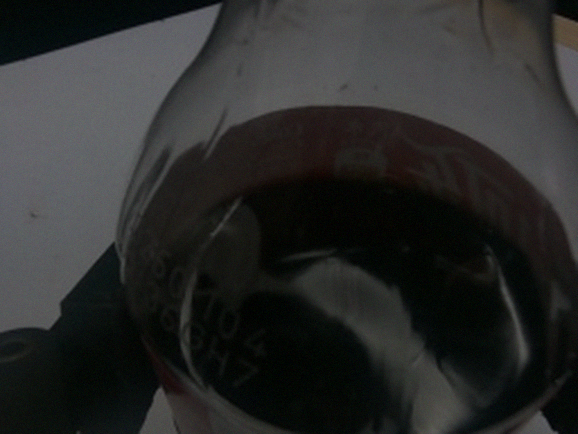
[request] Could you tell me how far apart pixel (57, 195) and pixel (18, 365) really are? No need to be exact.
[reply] That's roughly 25cm.
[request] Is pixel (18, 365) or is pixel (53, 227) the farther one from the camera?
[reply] Pixel (53, 227) is farther.
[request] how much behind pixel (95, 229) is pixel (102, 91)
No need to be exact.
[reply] Estimated 10cm.
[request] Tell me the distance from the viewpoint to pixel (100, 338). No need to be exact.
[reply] Roughly 7cm.
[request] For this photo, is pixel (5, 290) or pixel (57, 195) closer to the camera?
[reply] Closer: pixel (5, 290)
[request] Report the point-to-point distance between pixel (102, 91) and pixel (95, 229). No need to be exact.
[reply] Roughly 15cm.
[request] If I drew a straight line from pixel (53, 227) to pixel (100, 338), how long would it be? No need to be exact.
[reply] Close to 23cm.
